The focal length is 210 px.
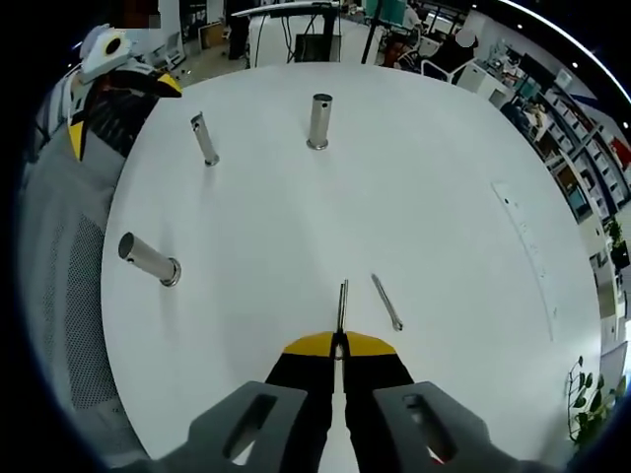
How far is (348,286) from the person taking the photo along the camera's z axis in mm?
167

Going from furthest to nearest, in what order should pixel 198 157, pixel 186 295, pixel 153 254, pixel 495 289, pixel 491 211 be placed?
pixel 491 211 > pixel 198 157 > pixel 495 289 > pixel 186 295 > pixel 153 254

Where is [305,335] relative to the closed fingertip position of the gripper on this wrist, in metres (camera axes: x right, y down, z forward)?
(-0.022, 0.010, 0.021)

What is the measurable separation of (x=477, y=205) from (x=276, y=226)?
0.842 ft

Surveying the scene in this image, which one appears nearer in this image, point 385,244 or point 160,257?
point 160,257

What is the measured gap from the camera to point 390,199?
0.209m

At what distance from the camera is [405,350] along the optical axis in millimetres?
149

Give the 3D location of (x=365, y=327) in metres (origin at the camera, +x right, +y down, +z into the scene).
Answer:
(0.029, 0.069, 0.154)

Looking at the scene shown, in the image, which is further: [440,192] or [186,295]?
[440,192]

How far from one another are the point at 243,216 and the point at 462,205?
0.255 meters

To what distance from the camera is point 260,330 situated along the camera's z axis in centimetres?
14.3

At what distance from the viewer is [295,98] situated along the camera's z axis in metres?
0.278

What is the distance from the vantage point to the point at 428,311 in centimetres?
16.5

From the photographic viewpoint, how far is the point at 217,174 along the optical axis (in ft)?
0.648

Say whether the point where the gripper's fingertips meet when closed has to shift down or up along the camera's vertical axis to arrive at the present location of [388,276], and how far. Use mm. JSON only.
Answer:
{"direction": "up", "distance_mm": 31}

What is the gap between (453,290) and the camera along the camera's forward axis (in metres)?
0.176

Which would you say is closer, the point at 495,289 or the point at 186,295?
the point at 186,295

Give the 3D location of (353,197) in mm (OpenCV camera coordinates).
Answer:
(24, -43, 204)

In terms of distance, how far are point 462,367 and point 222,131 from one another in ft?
1.294

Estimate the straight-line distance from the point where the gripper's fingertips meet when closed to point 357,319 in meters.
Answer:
0.036

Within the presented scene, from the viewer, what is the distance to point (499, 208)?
0.785ft

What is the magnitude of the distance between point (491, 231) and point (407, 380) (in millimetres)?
250

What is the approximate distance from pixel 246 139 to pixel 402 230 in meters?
0.211

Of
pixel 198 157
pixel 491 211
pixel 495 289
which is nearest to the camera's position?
pixel 495 289

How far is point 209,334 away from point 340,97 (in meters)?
0.374

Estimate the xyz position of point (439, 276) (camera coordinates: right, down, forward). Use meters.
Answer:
(0.106, 0.034, 0.180)

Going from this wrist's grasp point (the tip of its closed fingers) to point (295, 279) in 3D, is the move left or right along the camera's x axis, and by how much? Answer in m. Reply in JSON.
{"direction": "left", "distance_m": 0.031}
